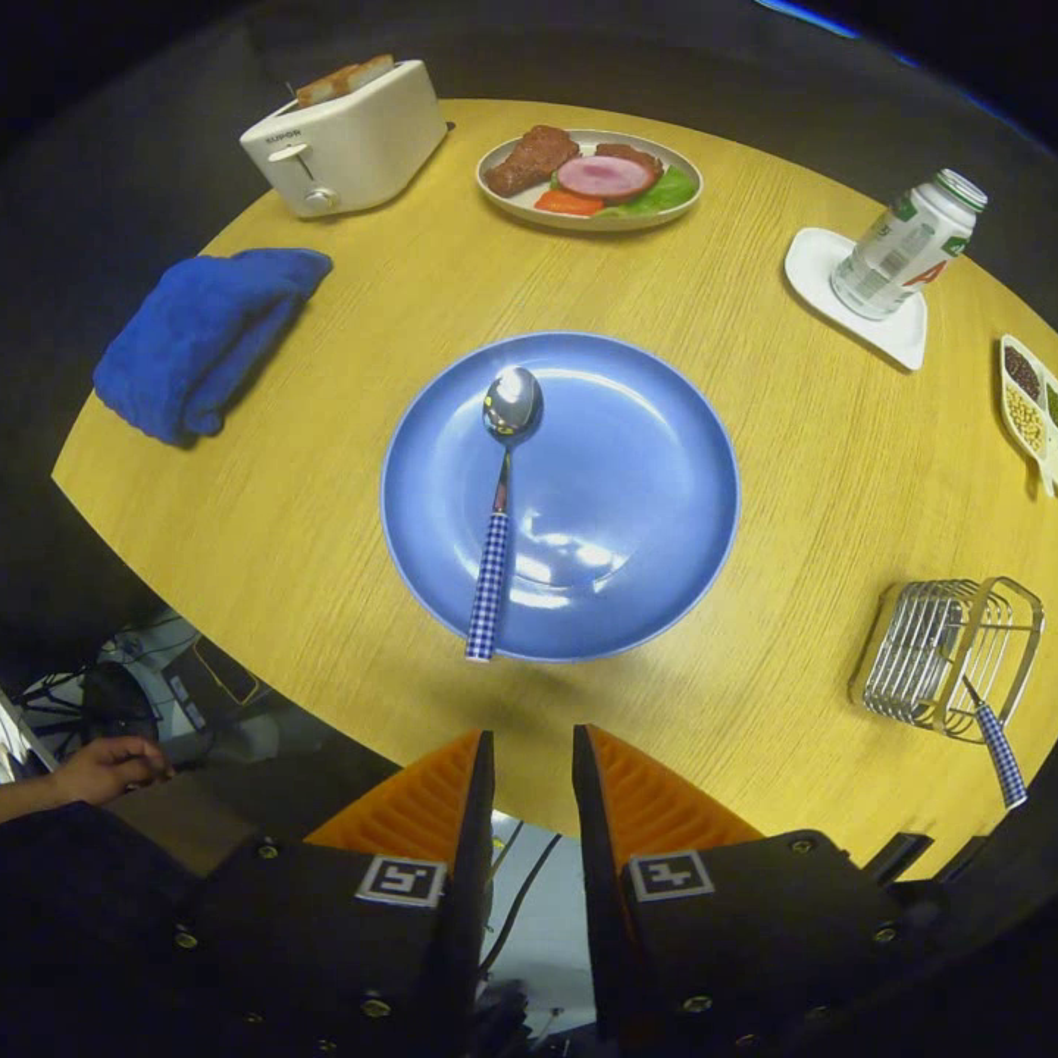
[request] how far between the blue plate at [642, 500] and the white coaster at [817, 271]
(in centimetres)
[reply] It comes to 29.2 cm.
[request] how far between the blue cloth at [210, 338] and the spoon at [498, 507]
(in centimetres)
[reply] It comes to 25.4 cm.
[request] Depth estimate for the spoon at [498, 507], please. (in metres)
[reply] It's 0.271 m away.
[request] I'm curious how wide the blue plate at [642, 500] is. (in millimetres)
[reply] I'd say 205 mm.
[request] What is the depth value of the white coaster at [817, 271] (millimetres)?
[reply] I'd estimate 288 mm.
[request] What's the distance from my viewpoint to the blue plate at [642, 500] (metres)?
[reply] 0.277 m or so.
